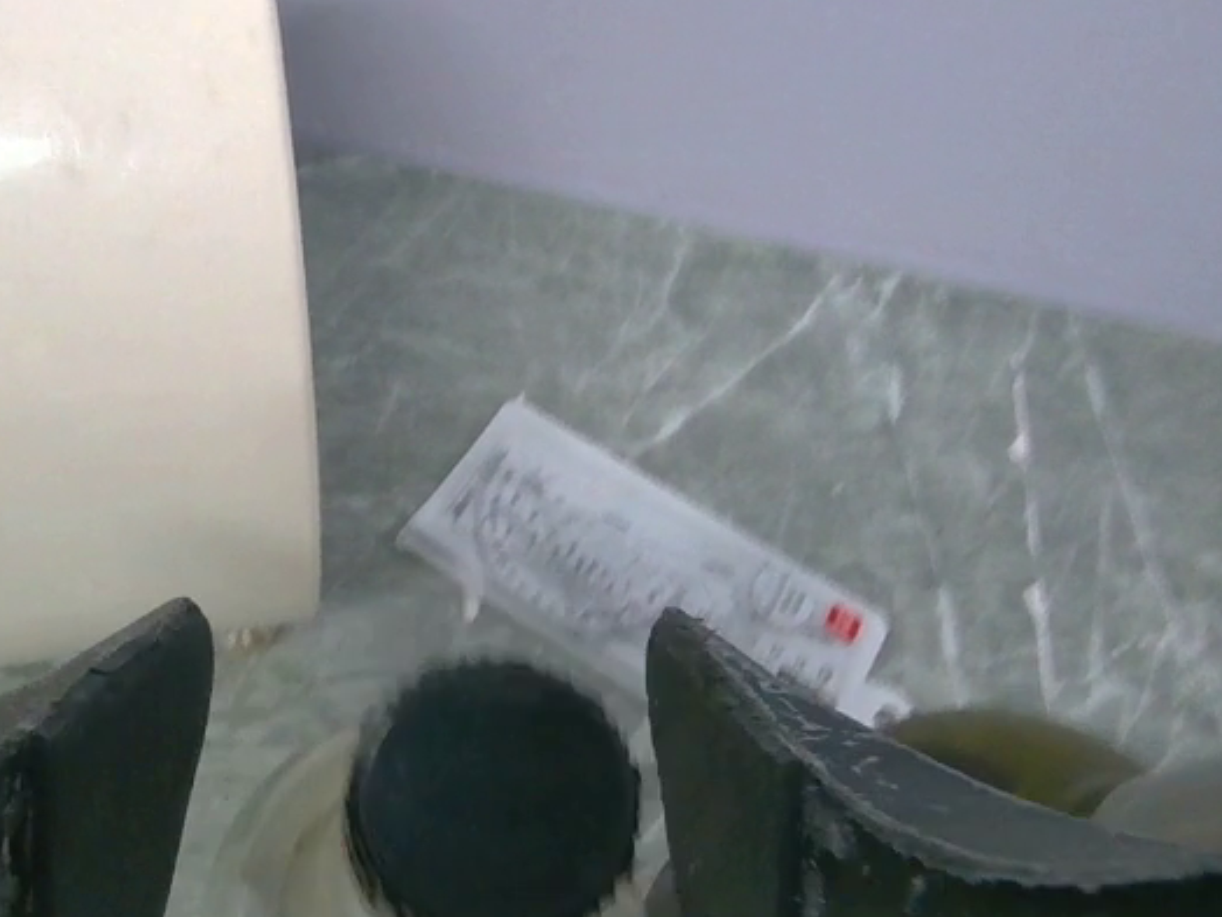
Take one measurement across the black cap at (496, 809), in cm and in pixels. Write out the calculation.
Physical size ≈ 2.8 cm
Endpoints: (343, 809), (637, 809)
Apparent size = 637 - 343 = 294 px
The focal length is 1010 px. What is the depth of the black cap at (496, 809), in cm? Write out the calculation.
Distance from the camera = focal length × physical size / apparent size = 1010 × 2.8 / 294 = 9.6 cm
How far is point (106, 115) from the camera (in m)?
0.165
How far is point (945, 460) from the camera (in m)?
0.431
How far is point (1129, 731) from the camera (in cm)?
37.9
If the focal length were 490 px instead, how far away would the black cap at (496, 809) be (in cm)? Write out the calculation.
Distance from the camera = focal length × physical size / apparent size = 490 × 2.8 / 294 = 4.7 cm
